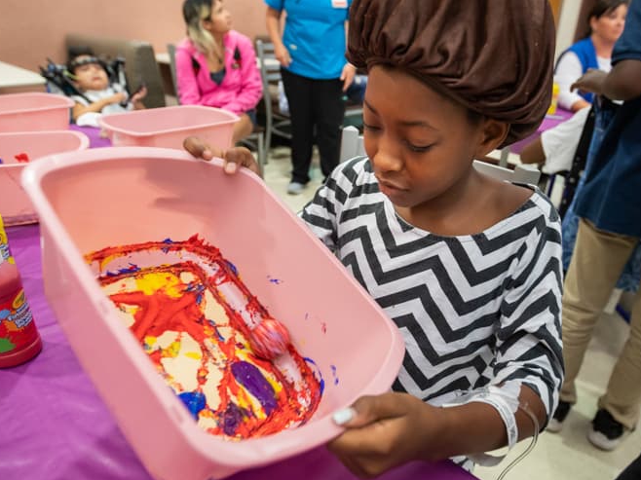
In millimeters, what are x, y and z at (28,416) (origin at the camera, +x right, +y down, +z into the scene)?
(-375, 227, 613)

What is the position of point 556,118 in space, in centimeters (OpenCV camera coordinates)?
(113, -58, 211)

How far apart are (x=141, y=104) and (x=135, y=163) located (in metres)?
2.46

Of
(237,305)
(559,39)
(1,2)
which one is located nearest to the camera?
(237,305)

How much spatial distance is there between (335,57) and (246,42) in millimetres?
554

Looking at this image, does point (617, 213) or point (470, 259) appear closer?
point (470, 259)

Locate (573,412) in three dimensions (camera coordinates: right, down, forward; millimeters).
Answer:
(890, 606, 1573)

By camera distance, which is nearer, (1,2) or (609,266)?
(609,266)

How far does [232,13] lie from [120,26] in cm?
105

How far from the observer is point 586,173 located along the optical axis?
1300 mm

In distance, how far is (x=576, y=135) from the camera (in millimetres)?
1463

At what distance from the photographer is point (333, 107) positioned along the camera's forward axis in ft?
9.47

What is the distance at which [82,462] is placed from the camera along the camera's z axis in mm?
552

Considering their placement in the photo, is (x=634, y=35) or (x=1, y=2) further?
(x=1, y=2)

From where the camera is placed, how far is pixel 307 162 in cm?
313

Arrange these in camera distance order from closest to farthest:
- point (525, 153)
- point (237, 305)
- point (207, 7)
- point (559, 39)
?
point (237, 305)
point (525, 153)
point (207, 7)
point (559, 39)

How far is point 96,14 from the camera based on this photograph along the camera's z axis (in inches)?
142

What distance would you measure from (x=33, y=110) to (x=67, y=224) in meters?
0.86

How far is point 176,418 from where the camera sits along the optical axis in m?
0.36

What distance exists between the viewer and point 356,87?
356 centimetres

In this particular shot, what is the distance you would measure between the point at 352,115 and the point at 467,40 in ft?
10.6

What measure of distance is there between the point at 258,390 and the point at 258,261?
0.72ft

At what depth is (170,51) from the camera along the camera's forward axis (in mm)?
2960
